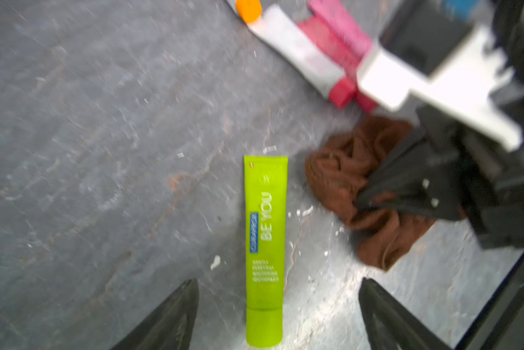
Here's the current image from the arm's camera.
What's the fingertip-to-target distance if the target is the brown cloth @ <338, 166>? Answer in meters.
Distance is 0.128 m.
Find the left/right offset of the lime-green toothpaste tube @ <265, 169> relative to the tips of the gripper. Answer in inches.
Probably 0.5 in to the left.
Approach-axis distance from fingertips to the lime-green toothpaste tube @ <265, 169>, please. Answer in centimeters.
Approximately 11.6 cm.
